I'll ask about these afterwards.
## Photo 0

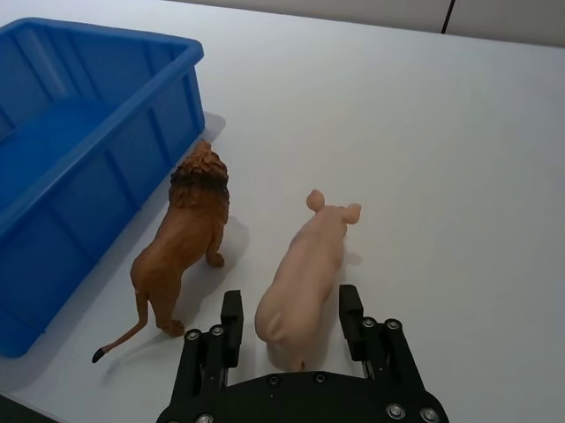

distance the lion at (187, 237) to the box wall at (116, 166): 7.8 cm
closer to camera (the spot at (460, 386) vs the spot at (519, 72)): The spot at (460, 386)
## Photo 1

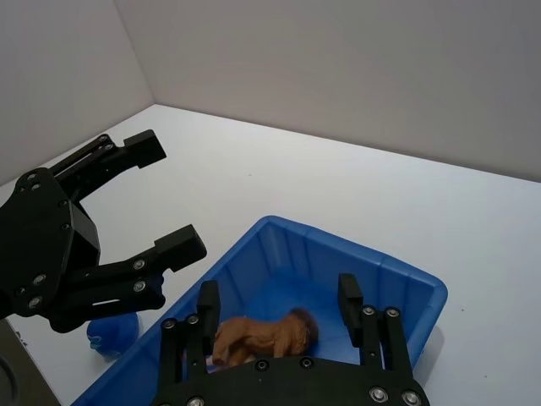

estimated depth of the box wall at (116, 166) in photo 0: 21.2 cm
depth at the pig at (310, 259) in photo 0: 16.8 cm
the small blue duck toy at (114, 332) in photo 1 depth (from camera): 31.6 cm
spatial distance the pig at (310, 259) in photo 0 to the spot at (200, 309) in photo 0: 7.8 cm
